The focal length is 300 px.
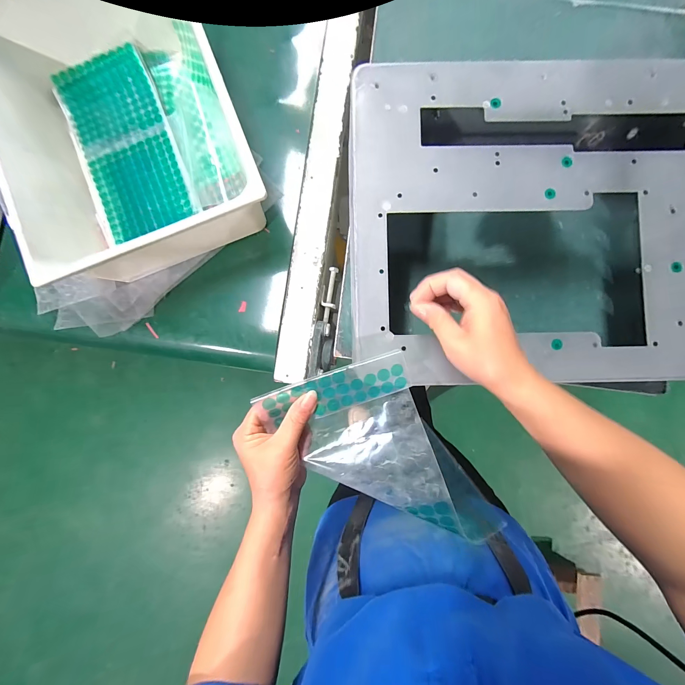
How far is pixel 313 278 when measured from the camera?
0.439 meters

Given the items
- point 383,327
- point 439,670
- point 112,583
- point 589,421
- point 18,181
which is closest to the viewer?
point 439,670

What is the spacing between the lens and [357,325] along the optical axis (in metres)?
0.313

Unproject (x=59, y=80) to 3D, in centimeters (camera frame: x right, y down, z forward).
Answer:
(-40.6, -37.6, 43.2)

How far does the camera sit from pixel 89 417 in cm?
119.3

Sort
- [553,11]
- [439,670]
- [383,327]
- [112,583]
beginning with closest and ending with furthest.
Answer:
1. [439,670]
2. [383,327]
3. [553,11]
4. [112,583]

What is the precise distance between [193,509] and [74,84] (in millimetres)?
1286

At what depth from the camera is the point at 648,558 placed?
0.216 meters

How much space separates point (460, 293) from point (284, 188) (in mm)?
333

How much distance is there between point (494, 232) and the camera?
45.0cm

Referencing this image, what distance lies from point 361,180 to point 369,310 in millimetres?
139

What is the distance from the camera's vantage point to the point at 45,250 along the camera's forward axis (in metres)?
0.360

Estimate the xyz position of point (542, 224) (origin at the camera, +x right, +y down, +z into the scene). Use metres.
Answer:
(0.300, -0.177, 0.451)

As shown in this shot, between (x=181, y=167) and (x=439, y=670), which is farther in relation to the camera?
(x=181, y=167)

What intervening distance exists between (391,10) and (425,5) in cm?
5.7

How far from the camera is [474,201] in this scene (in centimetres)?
31.8

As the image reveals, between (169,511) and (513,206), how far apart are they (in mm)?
1599

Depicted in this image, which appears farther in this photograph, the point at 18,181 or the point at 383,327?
the point at 18,181

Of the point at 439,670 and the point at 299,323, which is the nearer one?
the point at 439,670

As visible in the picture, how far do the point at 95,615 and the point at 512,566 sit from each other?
1.567 metres

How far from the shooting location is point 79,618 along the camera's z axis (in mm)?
1100

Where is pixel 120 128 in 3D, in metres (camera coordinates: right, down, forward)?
(-0.328, -0.317, 0.444)

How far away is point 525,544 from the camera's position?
38.3 centimetres
